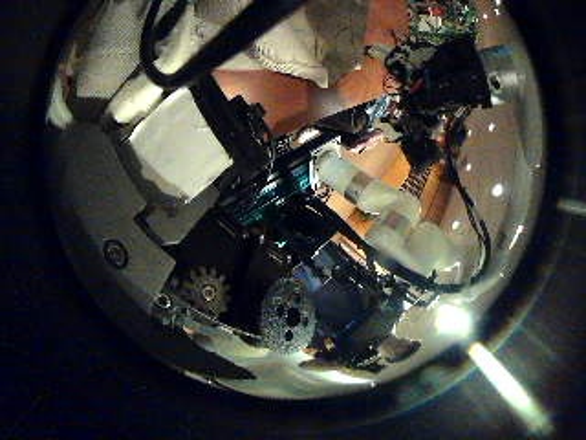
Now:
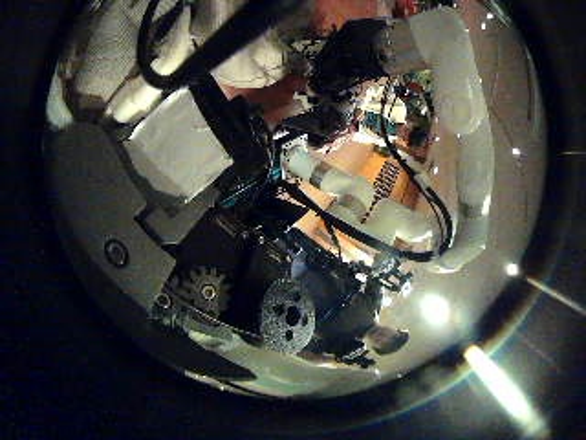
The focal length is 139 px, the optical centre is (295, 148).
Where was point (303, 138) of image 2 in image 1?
[335, 141]
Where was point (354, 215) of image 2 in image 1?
[396, 243]
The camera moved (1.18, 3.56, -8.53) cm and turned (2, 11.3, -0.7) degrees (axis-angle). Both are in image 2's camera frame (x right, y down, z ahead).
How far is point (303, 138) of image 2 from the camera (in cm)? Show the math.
In image 1: (335, 141)
Lens distortion: small
Without the rotation = (335, 141) rotated by (-2, -11.3, 0.7) degrees = (307, 146)
Shift in y = 146 - 138 = 8 px, too small to triangulate
Depth by eye: about 53.6 cm
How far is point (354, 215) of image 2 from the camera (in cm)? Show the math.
In image 1: (396, 243)
Lens distortion: too large to triangulate
Depth by eye: about 32.8 cm
